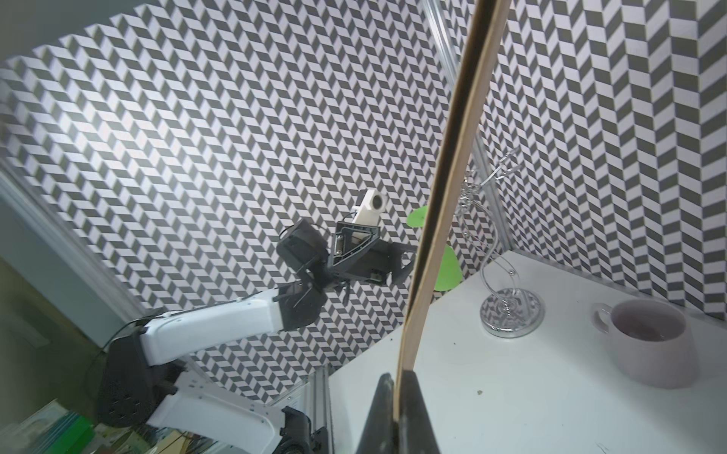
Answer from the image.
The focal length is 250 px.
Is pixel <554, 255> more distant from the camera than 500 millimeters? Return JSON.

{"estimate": true}

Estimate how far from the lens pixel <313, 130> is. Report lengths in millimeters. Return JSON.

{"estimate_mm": 651}

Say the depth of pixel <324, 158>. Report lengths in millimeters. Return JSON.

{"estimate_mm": 673}

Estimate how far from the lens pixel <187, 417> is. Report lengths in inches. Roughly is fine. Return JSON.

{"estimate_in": 15}

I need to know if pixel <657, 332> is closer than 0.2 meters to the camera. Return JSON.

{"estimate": false}

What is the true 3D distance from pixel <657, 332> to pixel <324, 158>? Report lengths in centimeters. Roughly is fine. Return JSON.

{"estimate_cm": 73}

